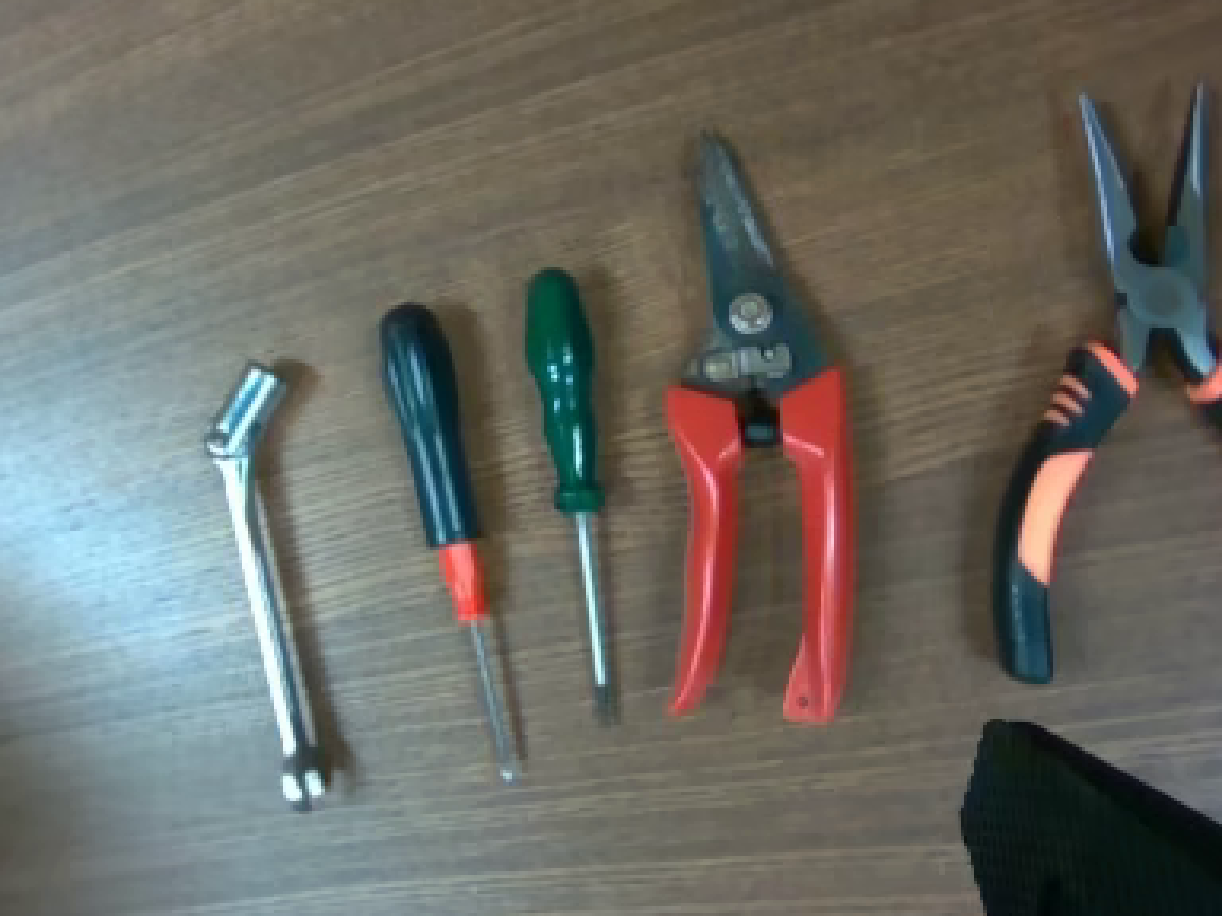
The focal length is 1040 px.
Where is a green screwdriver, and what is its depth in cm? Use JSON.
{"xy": [558, 329], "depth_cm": 31.0}
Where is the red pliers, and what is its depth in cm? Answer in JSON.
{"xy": [755, 395], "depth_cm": 30.0}
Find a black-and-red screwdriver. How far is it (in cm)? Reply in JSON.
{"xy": [408, 332], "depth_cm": 32.1}
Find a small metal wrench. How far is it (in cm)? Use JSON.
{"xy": [262, 389], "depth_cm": 33.9}
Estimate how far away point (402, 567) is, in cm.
33.5
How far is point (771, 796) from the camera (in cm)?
29.8
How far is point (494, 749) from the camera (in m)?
0.321
